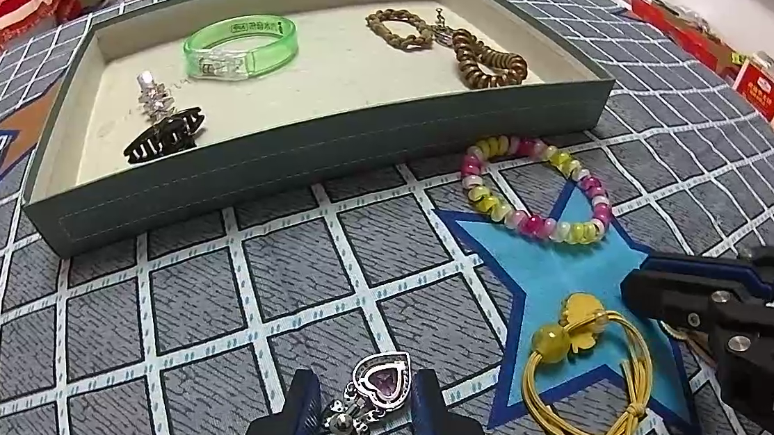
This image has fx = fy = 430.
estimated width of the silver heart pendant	0.017 metres
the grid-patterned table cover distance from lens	0.141 metres
